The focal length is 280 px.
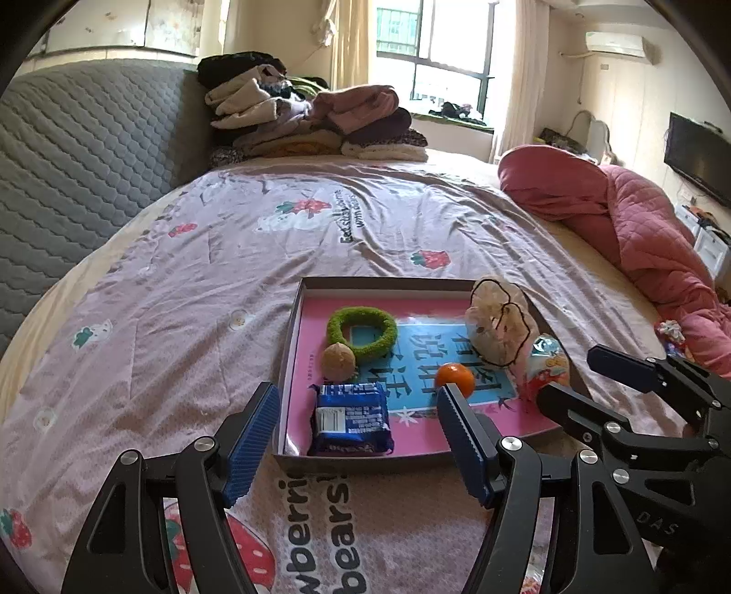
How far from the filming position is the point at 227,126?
0.902m

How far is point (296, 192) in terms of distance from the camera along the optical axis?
0.624 meters

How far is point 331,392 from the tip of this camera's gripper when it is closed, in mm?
94

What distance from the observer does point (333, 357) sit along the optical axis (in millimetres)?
249

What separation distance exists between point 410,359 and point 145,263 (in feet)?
1.508

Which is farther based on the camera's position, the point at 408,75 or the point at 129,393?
the point at 408,75

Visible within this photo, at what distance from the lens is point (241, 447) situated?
0.075 m

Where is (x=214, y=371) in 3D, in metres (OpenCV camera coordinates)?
(-0.147, 0.058, 0.252)

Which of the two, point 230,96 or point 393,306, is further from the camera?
point 230,96

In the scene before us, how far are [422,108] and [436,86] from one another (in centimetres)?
58.1

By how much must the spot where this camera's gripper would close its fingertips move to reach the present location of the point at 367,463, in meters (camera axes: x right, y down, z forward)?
(0.004, 0.071, 0.048)

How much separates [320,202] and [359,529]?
59.0cm

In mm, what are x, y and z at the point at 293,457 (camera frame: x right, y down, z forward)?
(-46, 99, 172)

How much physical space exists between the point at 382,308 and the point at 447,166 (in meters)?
1.012

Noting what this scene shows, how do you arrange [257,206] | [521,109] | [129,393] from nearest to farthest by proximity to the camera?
[129,393], [257,206], [521,109]

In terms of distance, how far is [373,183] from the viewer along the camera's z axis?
70.8cm

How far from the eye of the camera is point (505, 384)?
0.262m

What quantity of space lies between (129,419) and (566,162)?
112.2cm

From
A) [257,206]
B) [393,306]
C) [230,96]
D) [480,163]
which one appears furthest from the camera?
[480,163]

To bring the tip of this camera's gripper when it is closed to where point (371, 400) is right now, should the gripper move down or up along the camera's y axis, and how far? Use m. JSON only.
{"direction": "down", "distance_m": 0.033}

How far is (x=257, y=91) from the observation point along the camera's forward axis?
85.3cm

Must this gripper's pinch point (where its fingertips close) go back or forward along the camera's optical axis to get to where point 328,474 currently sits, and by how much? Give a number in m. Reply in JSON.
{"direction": "forward", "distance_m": 0.060}

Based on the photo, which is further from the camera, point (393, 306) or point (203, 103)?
point (203, 103)

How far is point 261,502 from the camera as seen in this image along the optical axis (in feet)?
0.547

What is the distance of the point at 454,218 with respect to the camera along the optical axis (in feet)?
1.875

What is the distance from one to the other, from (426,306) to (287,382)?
19.8cm

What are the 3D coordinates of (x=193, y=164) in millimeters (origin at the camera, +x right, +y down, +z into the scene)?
(-678, -603, 876)
